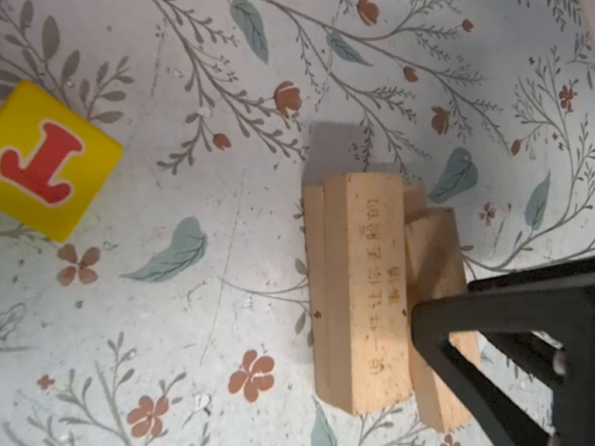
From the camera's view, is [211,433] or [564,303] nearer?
[564,303]

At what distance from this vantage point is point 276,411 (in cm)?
19.3

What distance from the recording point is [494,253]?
24.9 centimetres

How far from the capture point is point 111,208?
0.539ft

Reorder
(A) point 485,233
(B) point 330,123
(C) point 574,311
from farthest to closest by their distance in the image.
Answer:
1. (A) point 485,233
2. (B) point 330,123
3. (C) point 574,311

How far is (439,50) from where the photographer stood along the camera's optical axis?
23.0cm

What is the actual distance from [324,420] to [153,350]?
0.236ft

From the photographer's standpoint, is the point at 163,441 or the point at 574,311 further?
the point at 163,441

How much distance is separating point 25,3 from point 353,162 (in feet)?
0.395

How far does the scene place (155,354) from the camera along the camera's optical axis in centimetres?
17.2

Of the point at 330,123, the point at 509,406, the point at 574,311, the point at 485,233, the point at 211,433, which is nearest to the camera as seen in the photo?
the point at 574,311

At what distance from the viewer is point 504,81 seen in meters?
0.252

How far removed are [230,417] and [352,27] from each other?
14.5cm

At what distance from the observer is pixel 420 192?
207 millimetres

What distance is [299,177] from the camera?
0.196 m

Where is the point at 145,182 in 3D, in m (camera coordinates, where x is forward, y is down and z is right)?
(0.169, -0.012, -0.048)

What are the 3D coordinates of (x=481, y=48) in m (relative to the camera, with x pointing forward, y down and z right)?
(0.244, -0.079, 0.089)

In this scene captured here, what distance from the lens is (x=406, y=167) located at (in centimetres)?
22.1

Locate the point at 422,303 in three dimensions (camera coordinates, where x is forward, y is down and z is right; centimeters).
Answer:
(18.3, 2.6, 4.4)

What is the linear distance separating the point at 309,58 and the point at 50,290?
0.116m

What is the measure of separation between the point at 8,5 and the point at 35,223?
0.199 feet

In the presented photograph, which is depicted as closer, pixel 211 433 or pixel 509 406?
pixel 509 406

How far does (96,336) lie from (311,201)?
0.081 metres
